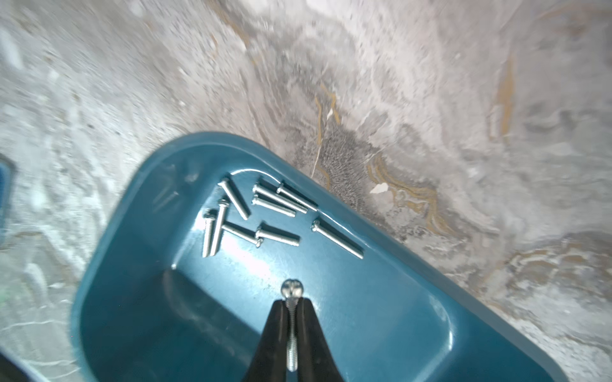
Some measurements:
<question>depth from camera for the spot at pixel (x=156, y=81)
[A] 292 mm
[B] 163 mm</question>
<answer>B</answer>
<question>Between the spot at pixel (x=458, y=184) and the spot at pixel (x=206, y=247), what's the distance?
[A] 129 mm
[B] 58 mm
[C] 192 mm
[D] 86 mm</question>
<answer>C</answer>
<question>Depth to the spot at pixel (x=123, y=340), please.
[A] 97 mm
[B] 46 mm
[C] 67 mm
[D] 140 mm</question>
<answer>D</answer>
